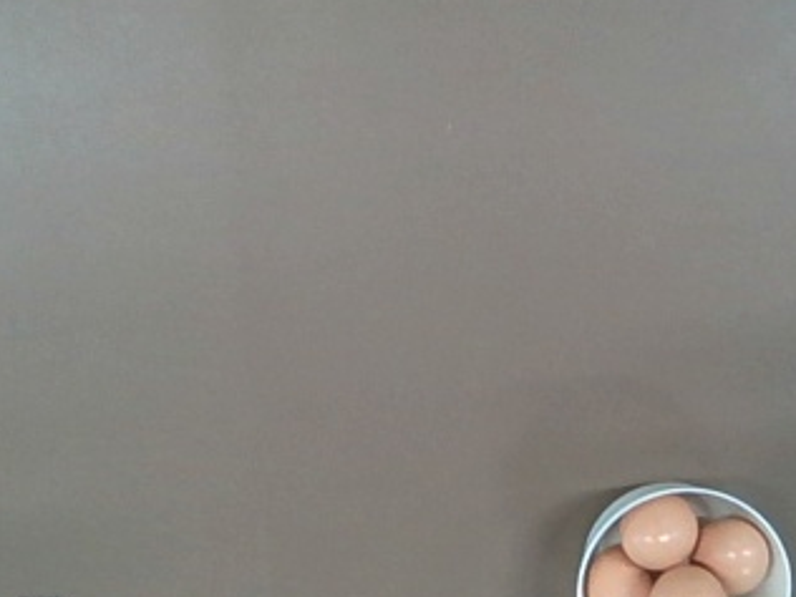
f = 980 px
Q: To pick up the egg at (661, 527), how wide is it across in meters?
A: 0.043 m
